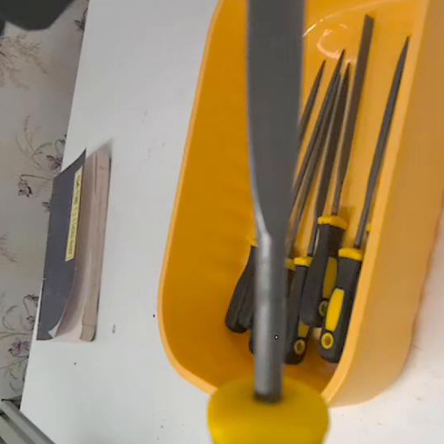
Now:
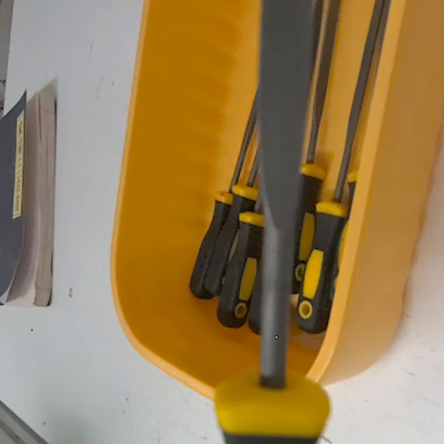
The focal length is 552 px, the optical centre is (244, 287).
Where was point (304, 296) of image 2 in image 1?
[326, 329]
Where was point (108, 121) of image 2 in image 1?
[156, 177]
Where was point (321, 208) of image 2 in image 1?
[343, 253]
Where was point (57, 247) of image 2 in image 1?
[104, 288]
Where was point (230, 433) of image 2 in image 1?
moved
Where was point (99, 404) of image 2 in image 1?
[135, 431]
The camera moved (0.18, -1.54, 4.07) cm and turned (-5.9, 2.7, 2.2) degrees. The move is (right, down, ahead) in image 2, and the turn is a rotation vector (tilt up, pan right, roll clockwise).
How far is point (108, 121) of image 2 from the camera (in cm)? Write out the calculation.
Same point in image 1: (156, 177)
Lens distortion: small, but non-square pixels can throw off triangulation
Depth by eye ≈ 43.5 cm
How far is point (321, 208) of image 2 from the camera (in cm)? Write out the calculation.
Same point in image 1: (343, 253)
Lens distortion: small, but non-square pixels can throw off triangulation
Depth by eye ≈ 25.9 cm
